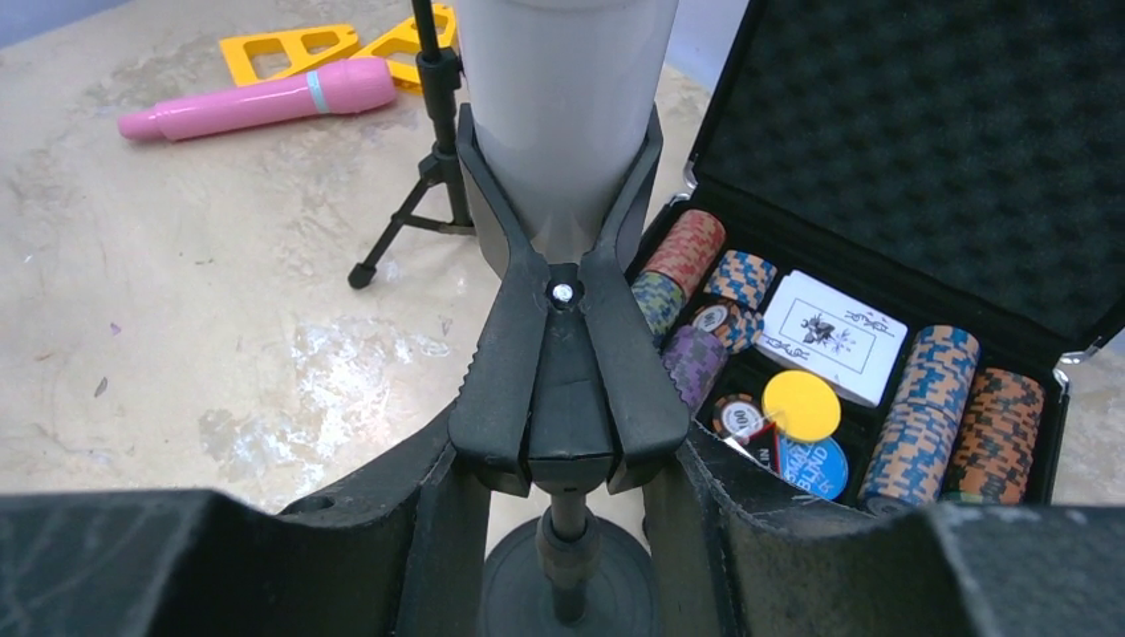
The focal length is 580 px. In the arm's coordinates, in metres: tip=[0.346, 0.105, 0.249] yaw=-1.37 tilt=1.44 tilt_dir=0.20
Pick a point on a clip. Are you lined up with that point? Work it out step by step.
Clip: pixel (568, 357)
Spot straight below the gripper: (565, 428)
Error right in the picture ≈ 0.000 m
Error up in the picture ≈ -0.001 m
Picture right, in the arm's axes = (cos(yaw), sin(yaw)) = (cos(-1.37), sin(-1.37)) = (0.199, -0.980)
Picture up, in the arm's axes = (-sin(yaw), cos(yaw)) = (0.980, 0.199)
Move = error right × picture right + error up × picture up = 0.000 × (0.199, -0.980) + (-0.001) × (0.980, 0.199) = (-0.001, 0.000) m
Target = tip + move = (0.346, 0.105) + (-0.001, 0.000) = (0.345, 0.105) m
Distance to move = √((-0.001)² + 0.000²) = 0.001 m
Lined up (within 0.02 m)? 0.001 < 0.02, so yes
